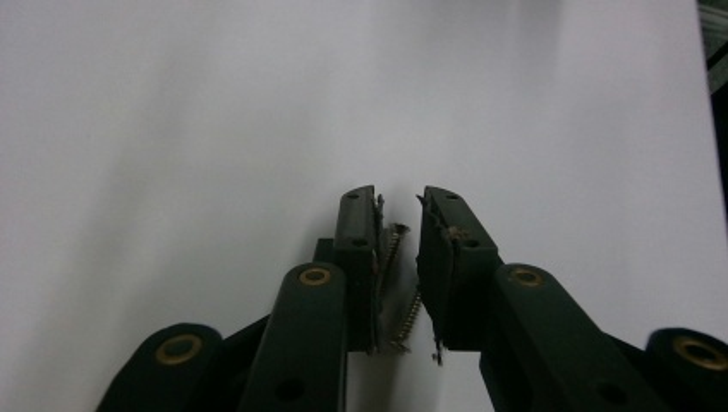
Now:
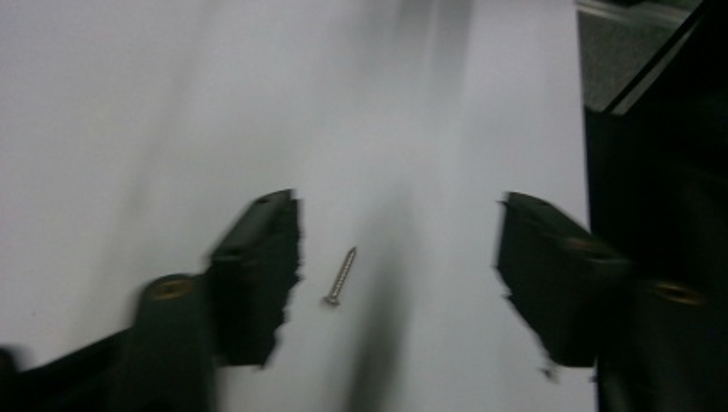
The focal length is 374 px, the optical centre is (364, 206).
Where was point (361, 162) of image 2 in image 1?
[430, 157]
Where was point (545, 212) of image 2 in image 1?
on the gripper
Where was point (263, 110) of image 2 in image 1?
[303, 87]
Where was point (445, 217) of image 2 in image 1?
[540, 232]
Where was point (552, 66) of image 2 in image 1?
[664, 41]
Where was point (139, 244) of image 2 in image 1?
[139, 261]
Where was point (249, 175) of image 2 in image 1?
[285, 172]
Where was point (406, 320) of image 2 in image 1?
hidden
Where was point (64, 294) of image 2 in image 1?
[33, 328]
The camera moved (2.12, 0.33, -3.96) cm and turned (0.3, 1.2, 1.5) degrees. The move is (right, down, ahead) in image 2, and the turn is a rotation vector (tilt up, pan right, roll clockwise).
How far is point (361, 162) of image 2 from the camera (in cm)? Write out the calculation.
In image 1: (430, 157)
Lens distortion: small
Corrected for the turn = (430, 157) rotated by (-0.3, -1.2, -1.5) degrees = (421, 158)
Disparity in x = 421 - 361 = 60 px
Pixels from centre = 421 - 364 = 57 px
Depth = (focal length * move right - pixels from centre * move ahead) / disparity = (374 * 2.12 - 57 * (-3.96)) / 60 = (792.88 - (-225.72)) / 60 = 1018.6 / 60 = 17.0 cm
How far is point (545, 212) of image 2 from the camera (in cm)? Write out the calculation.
In image 1: it moves with the camera, so can't triangulate
Depth ≈ 8.8 cm
